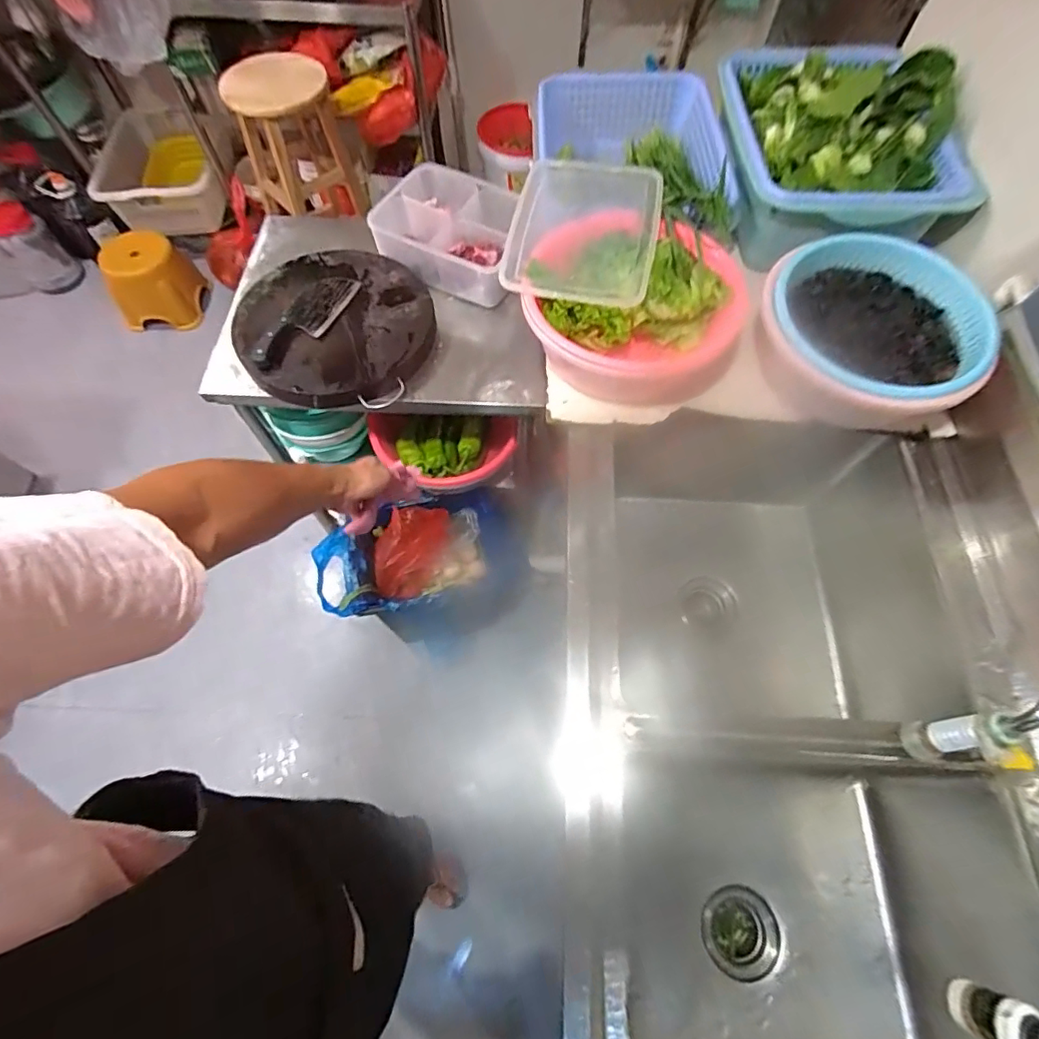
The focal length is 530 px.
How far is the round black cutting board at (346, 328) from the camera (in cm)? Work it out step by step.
Opposite edges: (231, 328), (436, 328)
Physical span: about 37.2 cm
Span in pixels = 436 - 231 = 205 px
Distance = focal length * physical span / span in pixels = 530 * 37.2 / 205 = 96.2 cm
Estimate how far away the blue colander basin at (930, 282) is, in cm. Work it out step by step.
Opposite edges: (759, 335), (1002, 335)
Physical span: about 37.1 cm
Span in pixels = 1002 - 759 = 243 px
Distance = focal length * physical span / span in pixels = 530 * 37.1 / 243 = 80.9 cm
